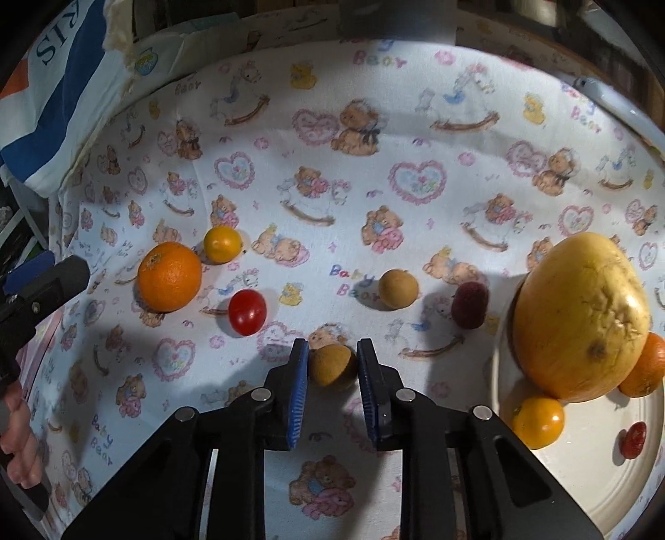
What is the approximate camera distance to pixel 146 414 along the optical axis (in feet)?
0.359

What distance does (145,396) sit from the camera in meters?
0.117

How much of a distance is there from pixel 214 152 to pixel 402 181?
138mm

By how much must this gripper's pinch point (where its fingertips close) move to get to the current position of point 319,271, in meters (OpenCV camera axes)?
(-0.010, -0.042, 0.046)

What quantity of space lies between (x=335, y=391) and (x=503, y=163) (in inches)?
6.43

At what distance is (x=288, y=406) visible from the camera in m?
0.075

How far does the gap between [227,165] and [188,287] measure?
3.74 inches

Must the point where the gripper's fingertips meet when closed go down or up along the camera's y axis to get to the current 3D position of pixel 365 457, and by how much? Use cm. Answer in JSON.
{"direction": "down", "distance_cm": 4.6}

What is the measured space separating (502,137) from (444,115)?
0.037 metres

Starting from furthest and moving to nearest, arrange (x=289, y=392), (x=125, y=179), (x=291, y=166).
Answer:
1. (x=125, y=179)
2. (x=291, y=166)
3. (x=289, y=392)

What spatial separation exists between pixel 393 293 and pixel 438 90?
11.7 centimetres

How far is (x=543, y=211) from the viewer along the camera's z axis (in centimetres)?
12.8

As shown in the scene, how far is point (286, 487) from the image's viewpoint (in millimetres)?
89

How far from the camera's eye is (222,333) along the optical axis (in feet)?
0.484

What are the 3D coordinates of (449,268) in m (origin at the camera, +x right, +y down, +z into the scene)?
(0.083, -0.009, 0.167)

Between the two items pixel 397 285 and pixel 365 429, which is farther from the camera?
pixel 397 285

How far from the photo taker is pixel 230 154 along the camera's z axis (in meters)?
0.160

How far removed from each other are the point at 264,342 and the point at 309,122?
0.134 meters

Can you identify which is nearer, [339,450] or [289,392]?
[289,392]

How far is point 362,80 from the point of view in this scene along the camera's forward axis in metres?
0.105

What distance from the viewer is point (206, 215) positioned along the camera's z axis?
20.4 cm

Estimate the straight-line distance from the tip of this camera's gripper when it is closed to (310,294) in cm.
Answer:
4.6

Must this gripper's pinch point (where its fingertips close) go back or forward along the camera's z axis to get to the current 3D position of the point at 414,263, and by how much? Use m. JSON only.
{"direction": "forward", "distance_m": 0.043}

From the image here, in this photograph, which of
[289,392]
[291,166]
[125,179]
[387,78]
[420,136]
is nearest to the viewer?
[289,392]

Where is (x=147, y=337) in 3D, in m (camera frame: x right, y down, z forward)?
(-0.134, 0.042, 0.146)

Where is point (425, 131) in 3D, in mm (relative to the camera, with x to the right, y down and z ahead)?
(53, -84, 120)

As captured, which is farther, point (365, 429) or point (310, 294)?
point (310, 294)
